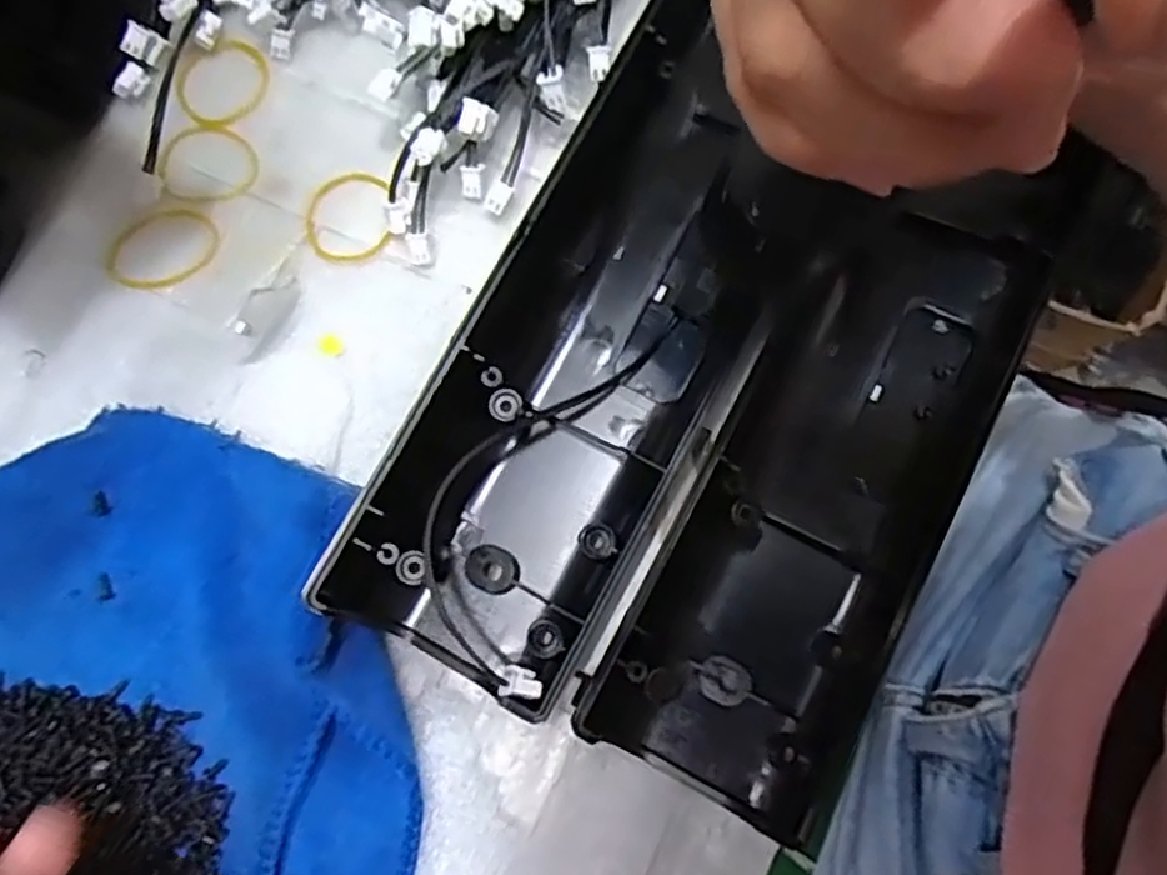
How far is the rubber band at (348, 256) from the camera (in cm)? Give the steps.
Opposite edges: (347, 172), (347, 264)
Real span ≈ 2.9 cm
Apparent span = 264 - 172 = 92 px
Focal length ≈ 870 px
Distance from the camera = focal length × real span / apparent span = 870 × 2.9 / 92 = 27.4 cm
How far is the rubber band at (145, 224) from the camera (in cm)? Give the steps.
Opposite edges: (110, 247), (220, 247)
Real span ≈ 3.4 cm
Apparent span = 220 - 110 = 110 px
Distance from the camera = focal length × real span / apparent span = 870 × 3.4 / 110 = 26.9 cm
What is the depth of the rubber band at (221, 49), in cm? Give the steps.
Opposite edges: (175, 83), (269, 83)
Real span ≈ 3.0 cm
Apparent span = 269 - 175 = 94 px
Distance from the camera = focal length × real span / apparent span = 870 × 3.0 / 94 = 27.8 cm
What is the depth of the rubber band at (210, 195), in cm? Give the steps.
Opposite edges: (157, 164), (259, 164)
Real span ≈ 3.2 cm
Apparent span = 259 - 157 = 102 px
Distance from the camera = focal length × real span / apparent span = 870 × 3.2 / 102 = 27.3 cm
